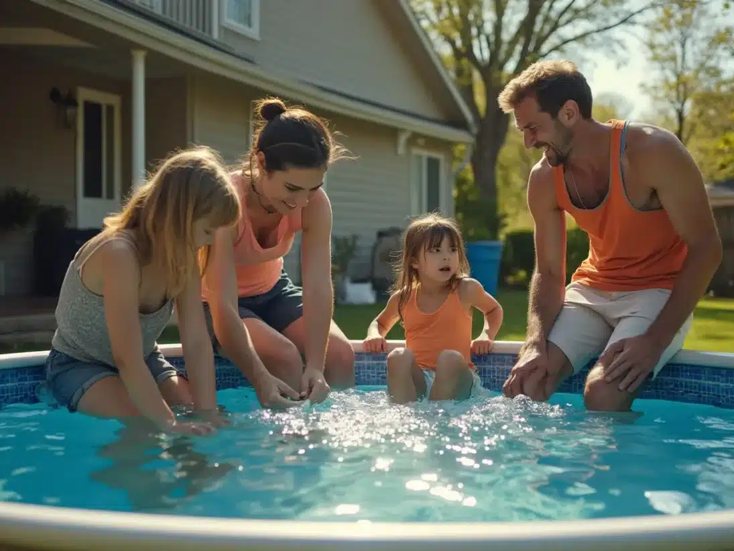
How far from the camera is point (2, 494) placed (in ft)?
8.31

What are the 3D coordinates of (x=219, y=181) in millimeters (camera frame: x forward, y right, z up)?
(2987, -522, 332)

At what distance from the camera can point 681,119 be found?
111 feet

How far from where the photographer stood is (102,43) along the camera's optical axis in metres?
8.76

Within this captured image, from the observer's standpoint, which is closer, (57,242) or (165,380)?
(165,380)

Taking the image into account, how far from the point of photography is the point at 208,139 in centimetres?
1136

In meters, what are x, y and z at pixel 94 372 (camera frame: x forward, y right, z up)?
(3.39, -1.09, -0.39)

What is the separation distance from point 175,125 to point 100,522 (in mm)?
9983

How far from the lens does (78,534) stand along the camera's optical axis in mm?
1471

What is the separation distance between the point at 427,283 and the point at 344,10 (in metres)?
12.1

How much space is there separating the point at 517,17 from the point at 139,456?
83.2 feet

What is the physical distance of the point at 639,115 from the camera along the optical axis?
48062mm

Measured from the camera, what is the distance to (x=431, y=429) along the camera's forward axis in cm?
321

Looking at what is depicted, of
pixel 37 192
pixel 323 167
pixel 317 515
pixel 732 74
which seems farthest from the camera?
pixel 732 74

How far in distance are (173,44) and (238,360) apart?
6433 millimetres

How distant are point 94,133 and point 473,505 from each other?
9364mm

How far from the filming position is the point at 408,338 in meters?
4.32

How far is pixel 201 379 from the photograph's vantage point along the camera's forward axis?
131 inches

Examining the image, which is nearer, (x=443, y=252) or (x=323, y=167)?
(x=323, y=167)

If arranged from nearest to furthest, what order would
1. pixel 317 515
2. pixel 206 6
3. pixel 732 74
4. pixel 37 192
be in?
pixel 317 515
pixel 37 192
pixel 206 6
pixel 732 74

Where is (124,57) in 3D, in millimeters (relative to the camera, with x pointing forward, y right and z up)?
(9507, -2728, 2450)

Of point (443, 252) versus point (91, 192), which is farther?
point (91, 192)

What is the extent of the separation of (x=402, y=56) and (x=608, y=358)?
47.9 feet
